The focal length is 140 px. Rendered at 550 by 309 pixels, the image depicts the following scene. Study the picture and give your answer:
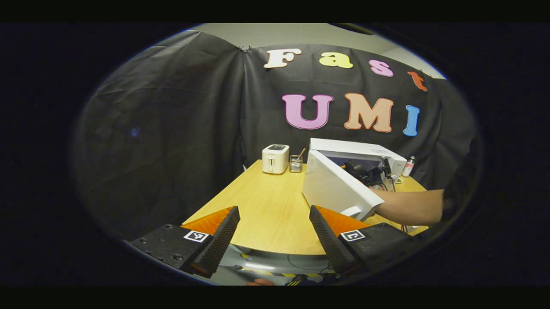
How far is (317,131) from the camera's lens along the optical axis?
2.800 feet

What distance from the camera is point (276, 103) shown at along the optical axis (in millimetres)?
851

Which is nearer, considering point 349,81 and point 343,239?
point 343,239

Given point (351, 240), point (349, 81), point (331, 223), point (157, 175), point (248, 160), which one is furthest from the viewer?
point (248, 160)

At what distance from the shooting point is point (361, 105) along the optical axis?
2.300 ft

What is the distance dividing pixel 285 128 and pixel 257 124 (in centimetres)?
21.1

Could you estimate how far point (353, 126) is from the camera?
770 mm

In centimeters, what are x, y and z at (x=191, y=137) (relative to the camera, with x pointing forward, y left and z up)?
(62.1, 44.2, 11.9)

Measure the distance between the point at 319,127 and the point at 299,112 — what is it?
16.9 cm

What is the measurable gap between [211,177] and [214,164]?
0.319 feet

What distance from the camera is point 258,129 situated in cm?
95.6

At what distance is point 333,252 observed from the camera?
0.067m

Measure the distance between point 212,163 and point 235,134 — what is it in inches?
11.39

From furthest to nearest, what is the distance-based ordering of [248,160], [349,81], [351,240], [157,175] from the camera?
[248,160], [349,81], [157,175], [351,240]

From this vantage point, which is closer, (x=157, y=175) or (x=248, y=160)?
(x=157, y=175)

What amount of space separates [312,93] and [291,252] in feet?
3.016

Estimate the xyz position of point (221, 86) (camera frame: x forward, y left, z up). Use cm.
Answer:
(69.1, 33.1, 49.9)

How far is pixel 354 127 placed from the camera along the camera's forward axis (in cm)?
77.1

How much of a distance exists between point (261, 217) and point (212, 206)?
0.686 ft

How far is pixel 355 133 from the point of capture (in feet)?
2.568

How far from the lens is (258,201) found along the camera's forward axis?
21.19 inches

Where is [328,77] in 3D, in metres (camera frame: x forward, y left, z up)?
(0.688, -0.341, 0.589)

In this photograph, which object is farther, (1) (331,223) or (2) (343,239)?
(1) (331,223)
